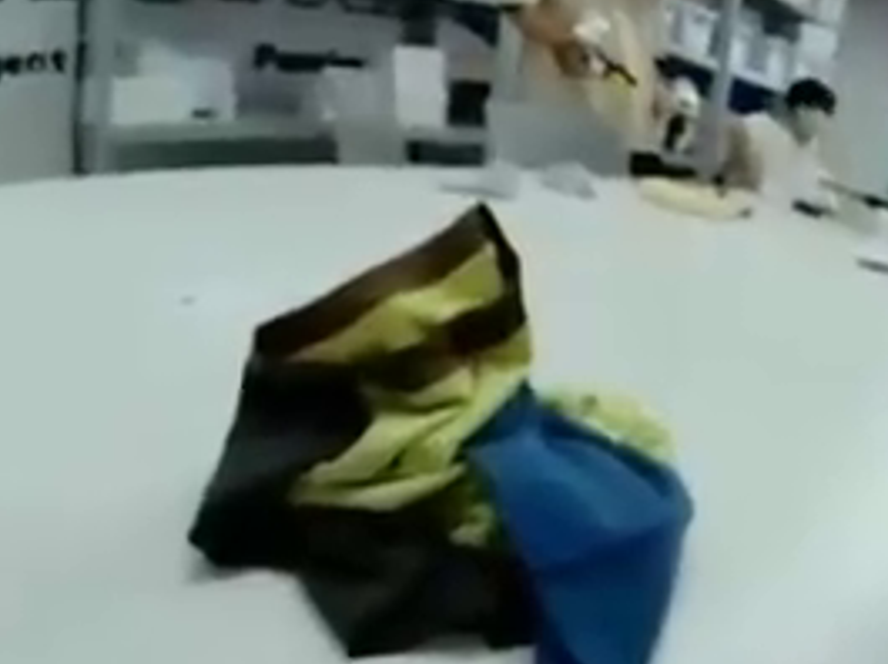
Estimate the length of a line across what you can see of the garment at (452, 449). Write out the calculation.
Actual size ≈ 19.5 cm
Opposite edges: (251, 351), (675, 559)
Apparent size = √((675 - 251)² + (559 - 351)²) = 472 px
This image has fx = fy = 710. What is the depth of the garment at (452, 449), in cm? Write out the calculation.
Distance from the camera = focal length · actual size / apparent size = 710 · 19.5 / 472 = 29.3 cm
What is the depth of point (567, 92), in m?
1.532
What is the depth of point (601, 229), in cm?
96.4
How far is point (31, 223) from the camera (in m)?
0.746
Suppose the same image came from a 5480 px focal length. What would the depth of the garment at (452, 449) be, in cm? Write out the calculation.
Distance from the camera = focal length · actual size / apparent size = 5480 · 19.5 / 472 = 226.4 cm
